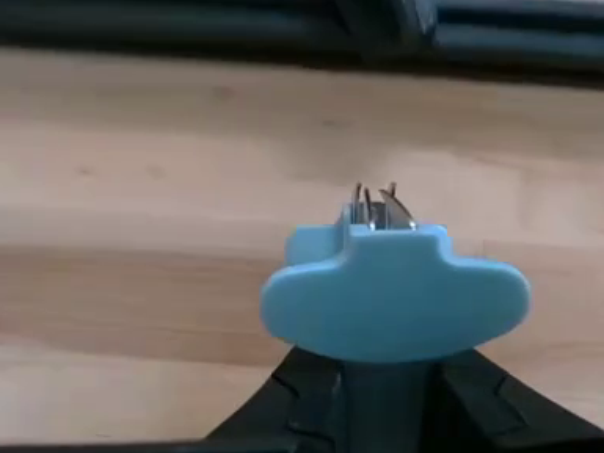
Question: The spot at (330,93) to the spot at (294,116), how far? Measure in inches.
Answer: 0.6 inches

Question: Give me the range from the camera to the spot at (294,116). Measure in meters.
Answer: 0.169 meters

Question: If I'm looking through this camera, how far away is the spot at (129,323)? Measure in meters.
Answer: 0.159 meters

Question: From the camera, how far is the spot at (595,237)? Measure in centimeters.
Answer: 15.5 centimeters

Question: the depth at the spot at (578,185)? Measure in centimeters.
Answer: 15.9 centimeters

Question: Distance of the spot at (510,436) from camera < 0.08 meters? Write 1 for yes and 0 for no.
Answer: 1

